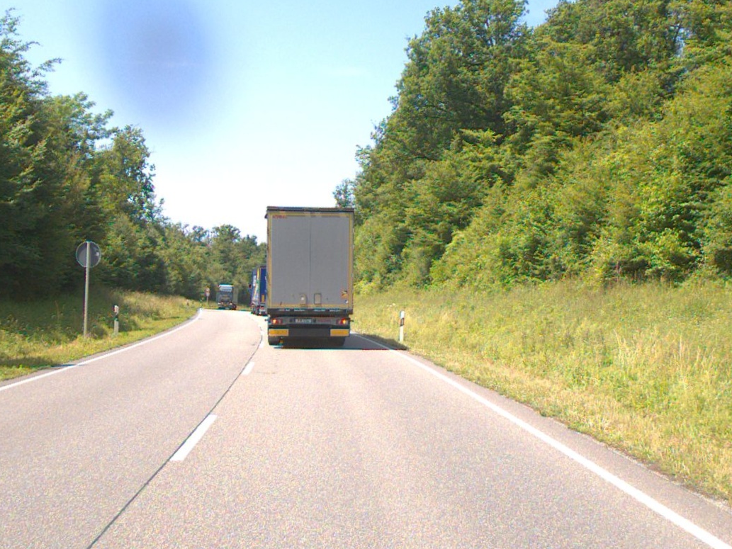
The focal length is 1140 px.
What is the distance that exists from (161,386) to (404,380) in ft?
14.7

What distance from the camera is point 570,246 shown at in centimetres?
4350

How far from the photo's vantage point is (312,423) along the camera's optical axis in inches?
544

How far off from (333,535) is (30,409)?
359 inches

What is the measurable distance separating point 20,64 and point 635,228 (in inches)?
1094

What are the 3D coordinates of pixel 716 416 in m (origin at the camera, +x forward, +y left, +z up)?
(14.14, -4.35, -1.69)

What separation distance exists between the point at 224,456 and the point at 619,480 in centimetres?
367

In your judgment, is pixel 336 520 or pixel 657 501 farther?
pixel 657 501

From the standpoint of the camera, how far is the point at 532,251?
48.5 m

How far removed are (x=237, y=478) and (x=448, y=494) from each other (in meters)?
1.85

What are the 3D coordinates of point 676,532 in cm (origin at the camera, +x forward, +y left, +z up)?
(753, -205, -162)

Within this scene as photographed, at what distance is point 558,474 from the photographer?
10.00 m

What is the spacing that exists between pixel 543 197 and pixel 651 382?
32239 mm

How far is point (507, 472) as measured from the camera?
10.1 meters

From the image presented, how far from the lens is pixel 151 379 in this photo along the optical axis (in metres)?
21.0

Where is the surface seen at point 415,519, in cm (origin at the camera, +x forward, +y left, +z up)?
(785, -34, -161)

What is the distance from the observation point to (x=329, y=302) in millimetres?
32623

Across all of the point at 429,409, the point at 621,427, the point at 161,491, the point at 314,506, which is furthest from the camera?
the point at 429,409

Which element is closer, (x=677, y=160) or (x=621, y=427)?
(x=621, y=427)

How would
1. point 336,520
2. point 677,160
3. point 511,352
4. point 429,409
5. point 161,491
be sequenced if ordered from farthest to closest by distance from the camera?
point 677,160 → point 511,352 → point 429,409 → point 161,491 → point 336,520

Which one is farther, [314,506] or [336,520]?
[314,506]

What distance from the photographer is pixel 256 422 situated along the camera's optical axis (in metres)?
13.8

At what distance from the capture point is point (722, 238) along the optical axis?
2836cm
